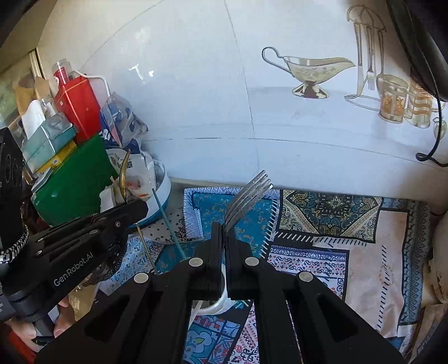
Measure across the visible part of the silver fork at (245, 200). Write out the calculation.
True size ≈ 1.3 cm
Endpoints: (237, 193), (252, 207)
Apparent size = √((252 − 237)² + (207 − 193)²) = 21 px
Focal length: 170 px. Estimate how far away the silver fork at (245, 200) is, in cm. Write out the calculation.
Depth = focal length × true size ÷ apparent size = 170 × 1.3 ÷ 21 = 10.5 cm
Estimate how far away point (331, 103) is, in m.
0.194
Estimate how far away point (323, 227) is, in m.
0.318
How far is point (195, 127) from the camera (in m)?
0.333
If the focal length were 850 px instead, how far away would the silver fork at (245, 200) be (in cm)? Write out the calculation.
Depth = focal length × true size ÷ apparent size = 850 × 1.3 ÷ 21 = 52.6 cm
